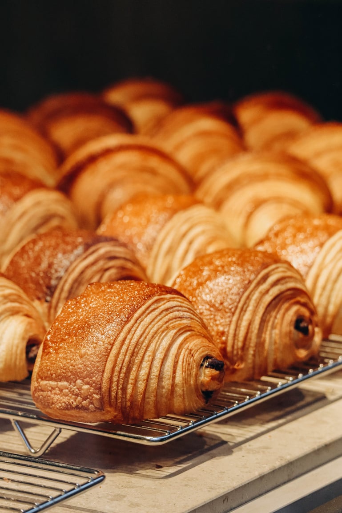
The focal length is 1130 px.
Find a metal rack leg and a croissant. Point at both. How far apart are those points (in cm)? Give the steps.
Metal rack leg: at (28, 443), depth: about 60.1 cm
Croissant: at (125, 356), depth: about 57.9 cm
Difference across the image: about 7.1 cm
Depth difference = 60.1 - 57.9 = 2.2 cm
Total distance = sqrt(difference across the image^2 + depth difference^2) = sqrt(7.1^2 + 2.2^2) = 7.4 cm
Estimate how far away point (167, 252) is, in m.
0.76
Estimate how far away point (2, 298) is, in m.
0.65
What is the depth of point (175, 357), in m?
0.59
